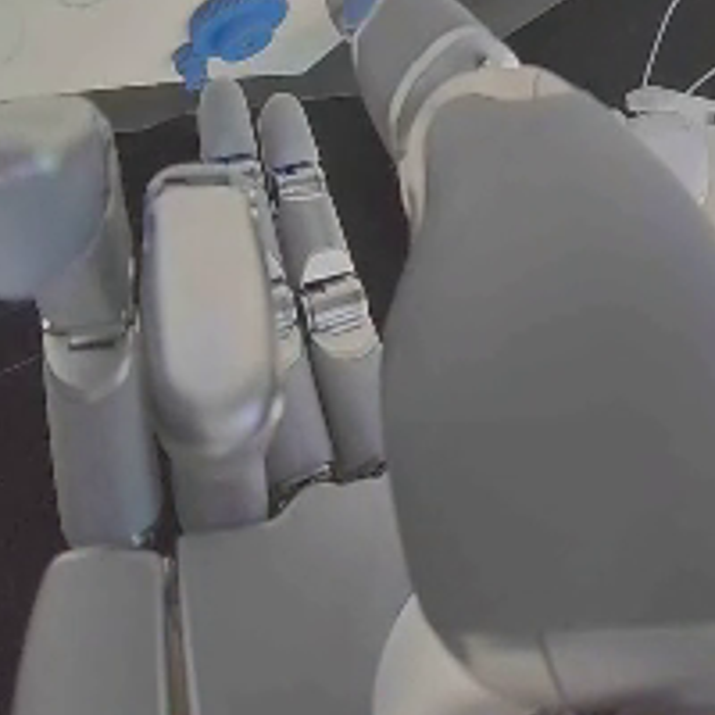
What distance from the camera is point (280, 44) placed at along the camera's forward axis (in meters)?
0.341

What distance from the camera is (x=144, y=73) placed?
0.906 feet

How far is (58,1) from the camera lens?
0.565 feet

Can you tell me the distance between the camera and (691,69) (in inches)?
22.46

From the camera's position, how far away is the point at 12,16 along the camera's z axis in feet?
0.538

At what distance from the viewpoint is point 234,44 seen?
254 mm

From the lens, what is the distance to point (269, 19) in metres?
0.256

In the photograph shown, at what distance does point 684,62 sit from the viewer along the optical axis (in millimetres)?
563

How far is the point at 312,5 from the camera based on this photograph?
29.9 cm
